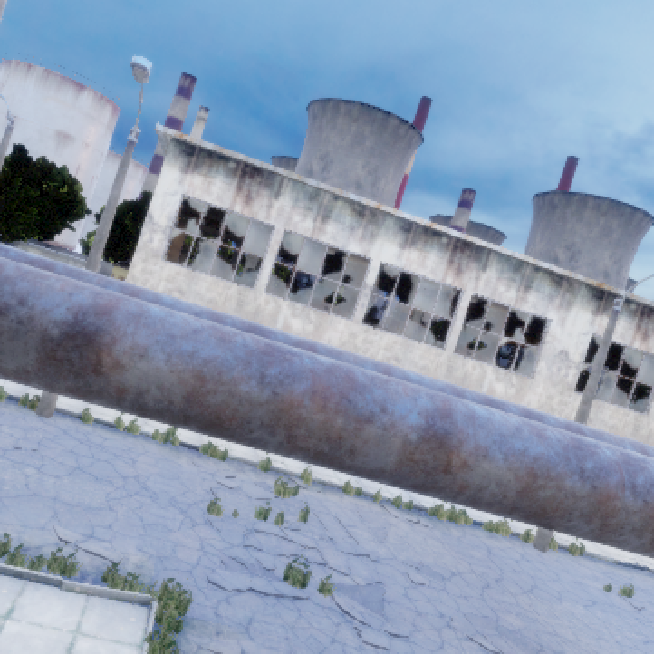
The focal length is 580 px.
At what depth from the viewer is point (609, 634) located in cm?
1565

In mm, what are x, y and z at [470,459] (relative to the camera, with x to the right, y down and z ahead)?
(744, 692, 3200)

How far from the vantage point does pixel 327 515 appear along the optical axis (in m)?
16.8

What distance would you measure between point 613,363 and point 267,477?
37.6 metres

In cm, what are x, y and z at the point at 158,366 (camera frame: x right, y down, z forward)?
(-83, 19, 278)

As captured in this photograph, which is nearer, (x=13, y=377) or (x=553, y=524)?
(x=13, y=377)

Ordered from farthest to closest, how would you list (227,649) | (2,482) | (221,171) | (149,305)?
(221,171) > (2,482) > (227,649) > (149,305)

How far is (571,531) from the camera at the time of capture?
351 centimetres

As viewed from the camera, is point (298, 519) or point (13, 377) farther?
point (298, 519)

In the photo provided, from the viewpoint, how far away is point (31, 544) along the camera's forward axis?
1026 centimetres

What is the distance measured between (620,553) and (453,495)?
973 inches

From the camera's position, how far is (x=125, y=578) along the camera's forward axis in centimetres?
981

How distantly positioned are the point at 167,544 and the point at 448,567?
26.2ft

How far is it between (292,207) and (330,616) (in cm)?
1478

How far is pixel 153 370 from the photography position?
2.78m

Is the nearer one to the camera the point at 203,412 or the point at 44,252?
the point at 203,412

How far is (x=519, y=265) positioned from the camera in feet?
80.5

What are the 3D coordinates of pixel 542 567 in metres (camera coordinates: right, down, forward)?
(6.57, 7.38, 19.05)

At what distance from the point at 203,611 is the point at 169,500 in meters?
4.31

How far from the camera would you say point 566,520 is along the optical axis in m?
3.42

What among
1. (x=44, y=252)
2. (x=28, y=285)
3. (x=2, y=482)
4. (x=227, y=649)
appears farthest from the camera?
(x=44, y=252)

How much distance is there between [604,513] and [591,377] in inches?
739

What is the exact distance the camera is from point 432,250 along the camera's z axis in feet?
77.5
